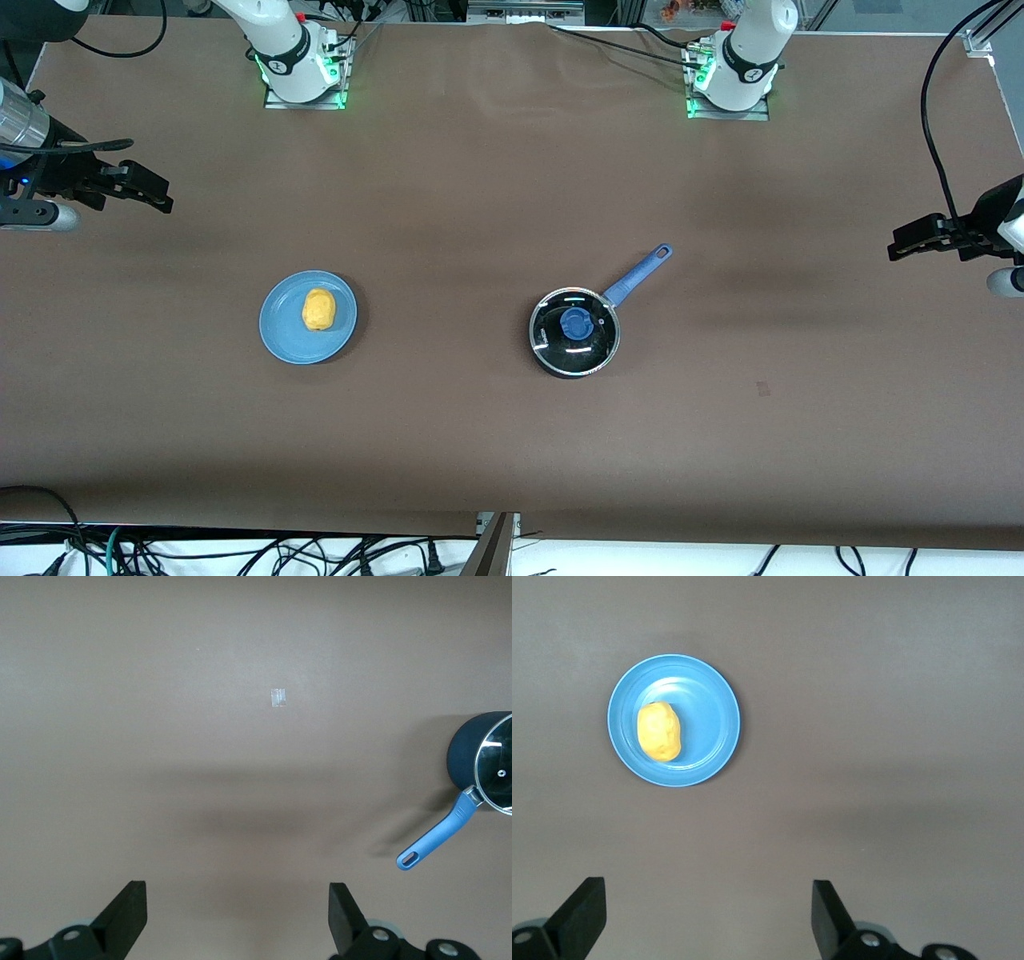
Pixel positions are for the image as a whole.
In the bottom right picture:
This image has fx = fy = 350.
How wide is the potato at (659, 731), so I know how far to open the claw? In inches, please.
Around 2.4 inches across.
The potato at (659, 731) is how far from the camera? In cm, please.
50.4 centimeters or so.
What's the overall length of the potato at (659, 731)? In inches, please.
Roughly 3.4 inches at its longest.
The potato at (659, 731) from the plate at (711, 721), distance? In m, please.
Close to 0.083 meters.
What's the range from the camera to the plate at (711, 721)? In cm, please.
About 54.0 centimeters.
